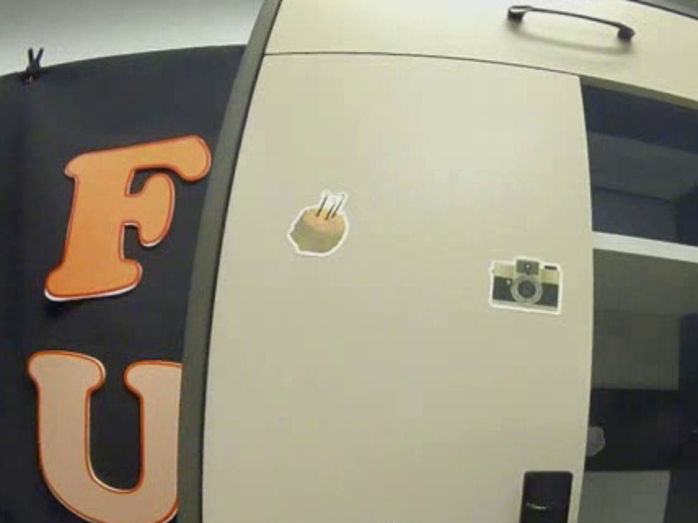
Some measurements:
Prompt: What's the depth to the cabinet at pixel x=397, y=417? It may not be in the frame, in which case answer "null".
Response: 31.0 cm

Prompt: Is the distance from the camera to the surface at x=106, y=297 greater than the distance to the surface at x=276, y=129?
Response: yes

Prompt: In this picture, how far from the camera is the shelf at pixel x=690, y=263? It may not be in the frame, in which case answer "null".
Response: 36.6 cm

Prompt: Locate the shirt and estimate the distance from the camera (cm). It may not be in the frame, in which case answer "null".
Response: null

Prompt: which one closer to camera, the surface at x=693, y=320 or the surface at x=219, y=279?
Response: the surface at x=219, y=279

